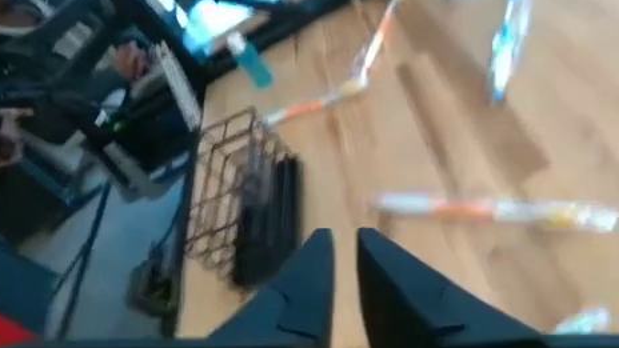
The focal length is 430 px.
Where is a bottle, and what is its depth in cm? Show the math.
Position in the image: (251, 63)
Opposite edges: (231, 33), (266, 87)
Size in pixels = √((266 - 231)² + (87 - 33)²) = 64 px
Physical size ≈ 9.8 cm
Distance from the camera = focal length · physical size / size in pixels = 430 · 9.8 / 64 = 65.8 cm
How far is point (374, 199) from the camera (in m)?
0.436
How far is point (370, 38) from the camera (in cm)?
61.3
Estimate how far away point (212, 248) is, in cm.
51.3
